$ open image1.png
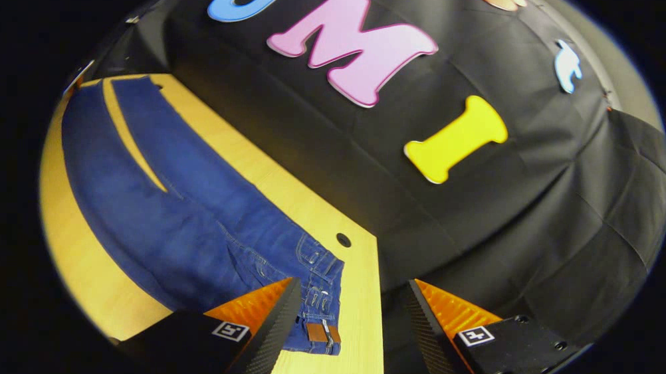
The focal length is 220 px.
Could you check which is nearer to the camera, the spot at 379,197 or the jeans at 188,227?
I'd say the jeans at 188,227.
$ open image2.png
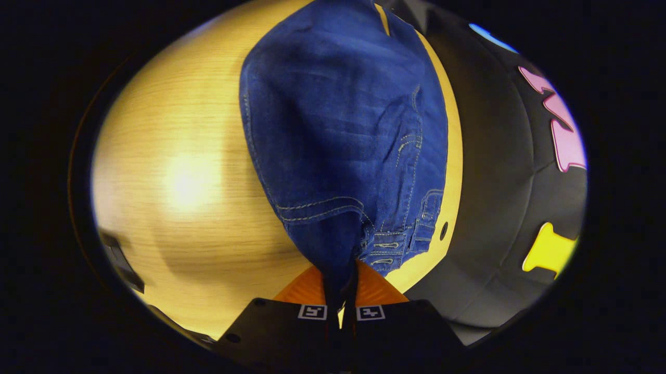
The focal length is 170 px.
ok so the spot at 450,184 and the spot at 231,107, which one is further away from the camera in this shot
The farther one is the spot at 450,184.
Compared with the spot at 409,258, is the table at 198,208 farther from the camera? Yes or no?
No.
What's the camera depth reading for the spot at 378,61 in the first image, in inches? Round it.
Depth: 16 inches.
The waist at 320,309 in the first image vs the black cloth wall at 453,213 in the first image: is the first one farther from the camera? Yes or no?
No.
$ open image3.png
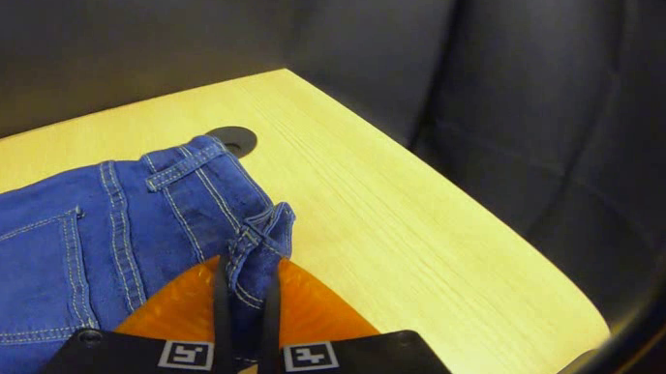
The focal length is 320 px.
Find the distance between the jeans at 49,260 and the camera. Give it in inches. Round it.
Approximately 5 inches.
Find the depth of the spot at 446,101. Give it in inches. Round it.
Approximately 19 inches.
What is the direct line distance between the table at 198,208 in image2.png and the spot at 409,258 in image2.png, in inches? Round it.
Just about 11 inches.
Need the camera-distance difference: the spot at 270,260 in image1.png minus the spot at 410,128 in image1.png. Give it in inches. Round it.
Close to -6 inches.
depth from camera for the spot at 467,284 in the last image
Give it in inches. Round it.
It's 7 inches away.
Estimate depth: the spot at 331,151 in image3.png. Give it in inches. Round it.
About 11 inches.
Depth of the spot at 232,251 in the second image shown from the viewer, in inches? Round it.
4 inches, roughly.
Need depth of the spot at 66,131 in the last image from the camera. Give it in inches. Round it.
That's 10 inches.
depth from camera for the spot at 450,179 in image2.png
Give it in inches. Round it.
12 inches from the camera.
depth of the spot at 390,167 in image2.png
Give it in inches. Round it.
That's 6 inches.
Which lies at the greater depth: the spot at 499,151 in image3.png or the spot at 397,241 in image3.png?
The spot at 499,151 in image3.png lies farther out.
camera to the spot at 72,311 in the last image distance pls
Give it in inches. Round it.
4 inches or so.
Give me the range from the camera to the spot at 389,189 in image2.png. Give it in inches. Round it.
6 inches.
